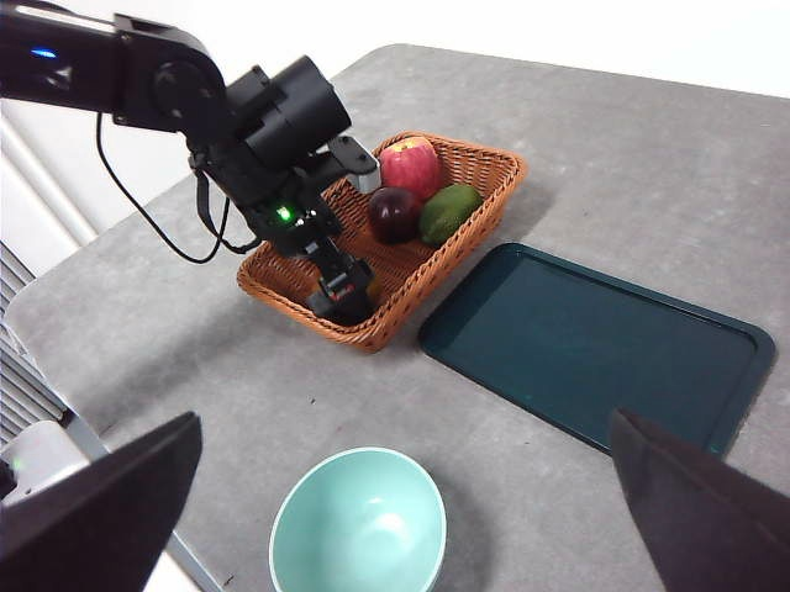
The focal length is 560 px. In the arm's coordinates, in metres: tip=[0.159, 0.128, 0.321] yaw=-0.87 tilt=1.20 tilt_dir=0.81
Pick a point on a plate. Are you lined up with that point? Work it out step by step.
Plate: pixel (593, 345)
Spot straight below the gripper: below the picture
Offset right in the picture ≈ 0.093 m
Offset up in the picture ≈ 0.255 m
Picture right, in the arm's axes = (cos(yaw), sin(yaw)) = (cos(-0.87), sin(-0.87)) = (0.645, -0.764)
Picture up, in the arm's axes = (-sin(yaw), cos(yaw)) = (0.764, 0.645)
Move = offset right × picture right + offset up × picture up = 0.093 × (0.645, -0.764) + 0.255 × (0.764, 0.645) = (0.255, 0.093) m
Target = tip + move = (0.159, 0.128) + (0.255, 0.093) = (0.414, 0.221) m
Length of the move = √(0.255² + 0.093²) = 0.271 m
Lined up (within 0.02 m)? 0.271 ≥ 0.02, so no
